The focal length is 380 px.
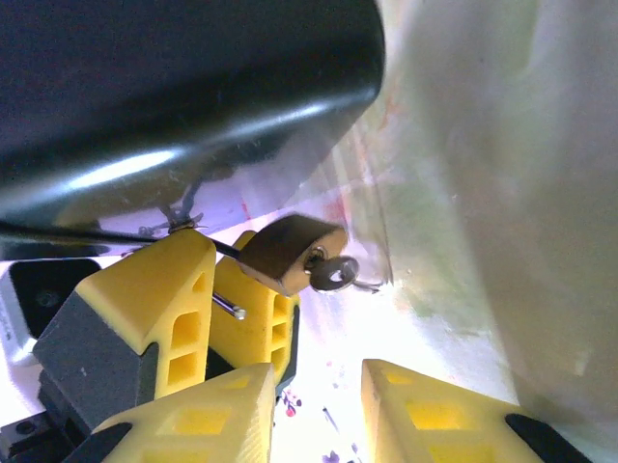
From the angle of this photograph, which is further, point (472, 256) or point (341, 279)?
point (341, 279)

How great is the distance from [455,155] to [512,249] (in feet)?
0.054

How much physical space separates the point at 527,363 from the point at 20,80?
3.44 inches

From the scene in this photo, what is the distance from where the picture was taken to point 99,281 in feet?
0.364

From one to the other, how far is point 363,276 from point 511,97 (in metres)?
0.093

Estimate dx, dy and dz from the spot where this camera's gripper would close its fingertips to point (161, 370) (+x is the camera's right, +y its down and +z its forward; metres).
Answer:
(-0.044, 0.003, 0.012)

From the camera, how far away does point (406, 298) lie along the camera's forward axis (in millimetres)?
101

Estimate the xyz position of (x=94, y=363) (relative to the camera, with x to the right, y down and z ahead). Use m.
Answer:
(-0.063, 0.038, 0.107)

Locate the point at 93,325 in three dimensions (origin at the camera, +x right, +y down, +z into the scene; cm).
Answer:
(-6.3, 2.7, 10.8)

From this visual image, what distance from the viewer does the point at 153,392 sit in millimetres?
103

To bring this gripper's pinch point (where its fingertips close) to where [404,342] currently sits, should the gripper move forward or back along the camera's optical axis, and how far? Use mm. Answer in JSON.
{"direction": "forward", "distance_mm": 22}

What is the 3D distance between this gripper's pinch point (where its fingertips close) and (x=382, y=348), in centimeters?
5.5

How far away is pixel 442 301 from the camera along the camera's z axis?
81 millimetres

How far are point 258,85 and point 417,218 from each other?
4.1 centimetres

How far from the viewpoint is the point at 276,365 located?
160mm

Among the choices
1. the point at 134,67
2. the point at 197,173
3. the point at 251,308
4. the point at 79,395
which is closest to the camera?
the point at 134,67

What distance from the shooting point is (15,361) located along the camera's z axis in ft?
0.512

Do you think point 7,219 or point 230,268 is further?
point 230,268

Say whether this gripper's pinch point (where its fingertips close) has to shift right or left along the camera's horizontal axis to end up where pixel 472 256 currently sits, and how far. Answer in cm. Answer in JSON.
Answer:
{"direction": "right", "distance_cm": 2.6}

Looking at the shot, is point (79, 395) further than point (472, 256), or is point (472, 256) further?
point (79, 395)

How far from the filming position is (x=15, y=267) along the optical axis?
0.164 m

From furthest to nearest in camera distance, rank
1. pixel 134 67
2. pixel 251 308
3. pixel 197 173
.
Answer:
pixel 251 308 → pixel 197 173 → pixel 134 67

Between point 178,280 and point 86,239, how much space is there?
27 millimetres

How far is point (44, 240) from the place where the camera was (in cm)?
8.3

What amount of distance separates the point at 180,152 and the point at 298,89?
23 millimetres

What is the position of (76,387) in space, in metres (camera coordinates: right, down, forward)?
(-0.070, 0.046, 0.111)

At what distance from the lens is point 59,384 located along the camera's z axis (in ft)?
0.378
